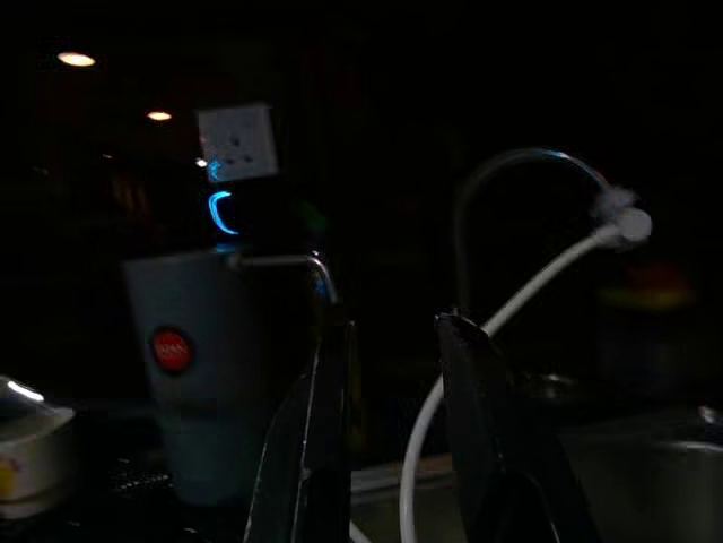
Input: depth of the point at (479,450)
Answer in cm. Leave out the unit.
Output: 7.6
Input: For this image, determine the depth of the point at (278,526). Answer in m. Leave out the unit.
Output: 0.063
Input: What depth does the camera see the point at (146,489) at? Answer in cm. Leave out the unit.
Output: 48.1
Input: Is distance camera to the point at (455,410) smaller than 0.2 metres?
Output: Yes.
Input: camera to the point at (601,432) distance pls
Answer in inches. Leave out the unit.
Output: 20.2
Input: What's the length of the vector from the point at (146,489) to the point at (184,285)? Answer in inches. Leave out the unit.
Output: 9.7
